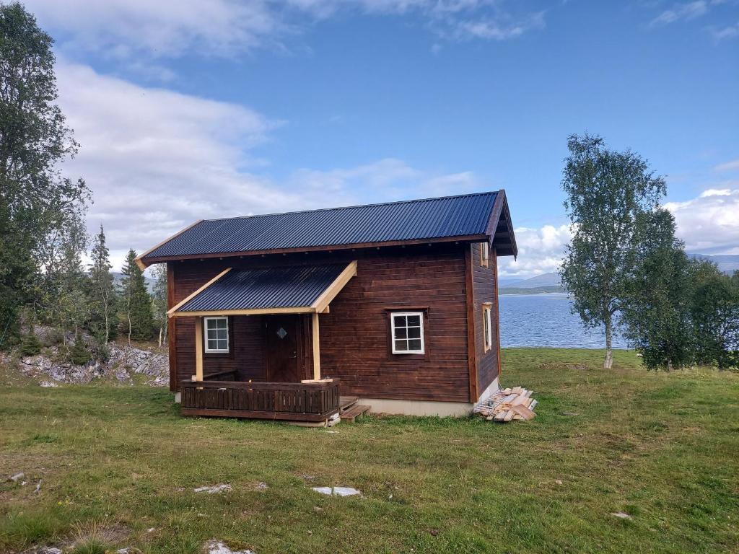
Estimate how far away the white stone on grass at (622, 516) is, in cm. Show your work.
Edge pixels: (610, 513), (632, 518)
Real size ≈ 28.5 cm
Apparent size = √((632 − 610)² + (518 − 513)²) = 23 px
Focal length ≈ 470 px
Distance = focal length × real size ÷ apparent size = 470 × 28.5 ÷ 23 = 582.4 cm
